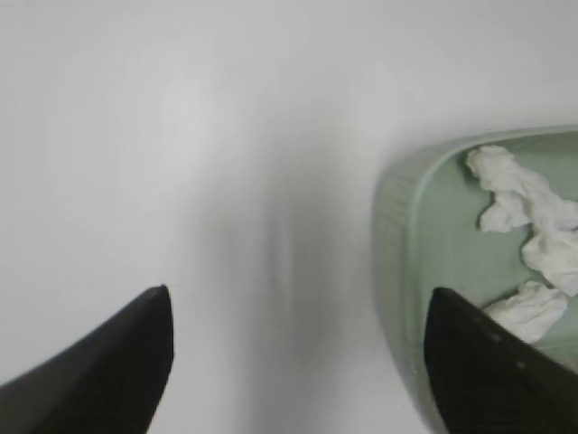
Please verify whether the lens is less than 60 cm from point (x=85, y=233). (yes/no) yes
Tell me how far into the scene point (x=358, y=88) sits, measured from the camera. about 25.7 cm
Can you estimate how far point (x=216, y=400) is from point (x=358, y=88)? about 21.4 cm
